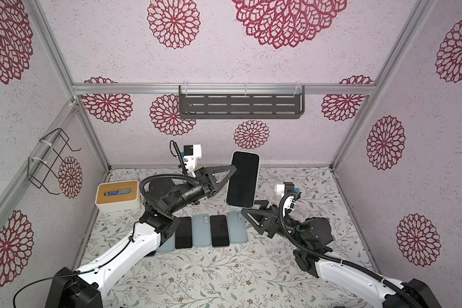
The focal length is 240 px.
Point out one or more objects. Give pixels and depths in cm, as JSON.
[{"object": "black phone in blue case", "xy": [220, 235], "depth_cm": 97.9}]
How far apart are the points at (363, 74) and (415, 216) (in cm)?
55.3
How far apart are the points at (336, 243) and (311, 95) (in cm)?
61.1
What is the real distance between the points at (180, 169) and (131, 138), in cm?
61.7
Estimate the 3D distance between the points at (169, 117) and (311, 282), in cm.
87.4
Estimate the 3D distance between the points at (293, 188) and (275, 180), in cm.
58.2
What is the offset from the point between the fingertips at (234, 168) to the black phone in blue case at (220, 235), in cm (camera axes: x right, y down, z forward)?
-2.4, 24.2, 34.7
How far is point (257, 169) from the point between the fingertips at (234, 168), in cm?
6.0
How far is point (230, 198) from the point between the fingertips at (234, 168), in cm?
8.0
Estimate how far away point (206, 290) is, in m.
0.850
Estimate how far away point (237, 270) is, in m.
0.900
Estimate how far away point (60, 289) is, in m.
0.423
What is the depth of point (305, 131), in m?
1.133
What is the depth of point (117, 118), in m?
1.056
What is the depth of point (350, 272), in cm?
53.4
